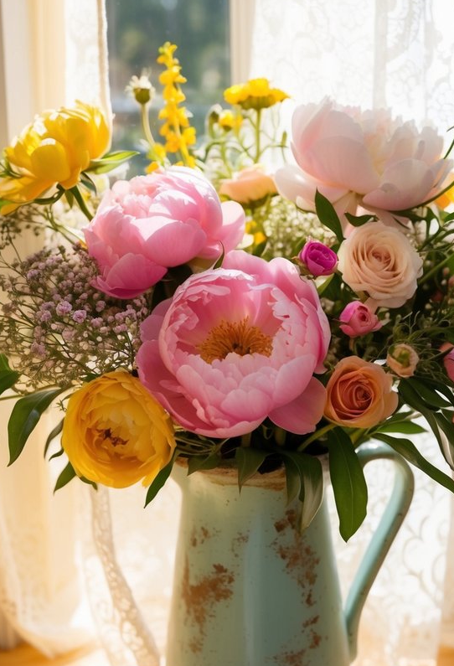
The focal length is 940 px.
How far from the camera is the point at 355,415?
0.70 metres

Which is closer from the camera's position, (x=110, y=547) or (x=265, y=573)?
(x=265, y=573)

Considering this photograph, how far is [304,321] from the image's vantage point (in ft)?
2.24

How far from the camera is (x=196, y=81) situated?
1251 mm

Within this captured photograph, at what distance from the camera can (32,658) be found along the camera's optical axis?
116cm

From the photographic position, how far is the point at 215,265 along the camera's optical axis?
74 cm

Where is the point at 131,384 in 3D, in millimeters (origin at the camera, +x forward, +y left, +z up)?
(716, 72, -39)

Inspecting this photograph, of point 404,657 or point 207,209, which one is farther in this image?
point 404,657

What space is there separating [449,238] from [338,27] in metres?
0.27

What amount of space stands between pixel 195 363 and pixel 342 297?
0.61ft

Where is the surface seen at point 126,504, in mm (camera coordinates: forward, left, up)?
(1131, 120, -207)

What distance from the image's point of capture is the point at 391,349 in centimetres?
71

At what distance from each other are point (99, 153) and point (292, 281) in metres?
0.24

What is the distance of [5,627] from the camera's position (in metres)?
1.17

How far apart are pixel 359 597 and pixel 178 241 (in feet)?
1.35

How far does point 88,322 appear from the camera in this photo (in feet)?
2.49

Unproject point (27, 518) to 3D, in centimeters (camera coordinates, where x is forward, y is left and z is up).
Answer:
(113, 24, -22)

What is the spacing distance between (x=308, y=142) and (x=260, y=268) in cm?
11

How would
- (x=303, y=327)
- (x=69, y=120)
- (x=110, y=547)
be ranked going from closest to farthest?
(x=303, y=327), (x=69, y=120), (x=110, y=547)

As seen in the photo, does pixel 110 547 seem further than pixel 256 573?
Yes

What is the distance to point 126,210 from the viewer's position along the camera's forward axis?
74 cm

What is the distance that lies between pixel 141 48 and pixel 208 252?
1.85 ft

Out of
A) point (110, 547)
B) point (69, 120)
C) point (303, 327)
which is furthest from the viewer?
point (110, 547)
